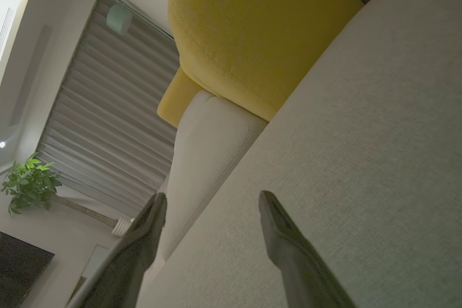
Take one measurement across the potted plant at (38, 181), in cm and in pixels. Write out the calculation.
Actual size ≈ 77.0 cm
Opposite edges: (5, 194), (60, 173)
Apparent size = sqrt((60 - 5)^2 + (194 - 173)^2) = 59 px
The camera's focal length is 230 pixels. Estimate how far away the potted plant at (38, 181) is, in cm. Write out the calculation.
Depth = focal length * actual size / apparent size = 230 * 77.0 / 59 = 300.2 cm
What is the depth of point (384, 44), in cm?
25.5
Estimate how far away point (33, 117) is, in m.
3.527
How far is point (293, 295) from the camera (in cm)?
7.0
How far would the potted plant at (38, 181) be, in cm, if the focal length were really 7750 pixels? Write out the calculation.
Depth = focal length * actual size / apparent size = 7750 * 77.0 / 59 = 10114.4 cm
